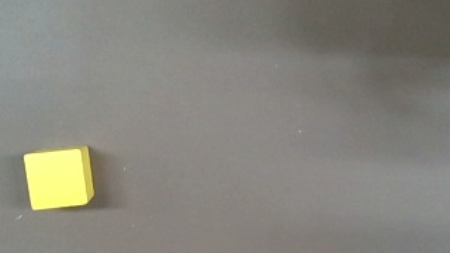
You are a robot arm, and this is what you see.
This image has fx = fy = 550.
**Question:** Estimate the yellow block at pixel <61, 180>'s real width, not how big it looks in the image. Give it in centimetres. No need to be exact. Say it as you would aloud.
**Answer:** Five centimetres

**Question:** What's the range from the camera to the yellow block at pixel <61, 180>? Give it in centimetres. No need to be exact. Say it as you would aloud.
**Answer:** Forty-seven centimetres

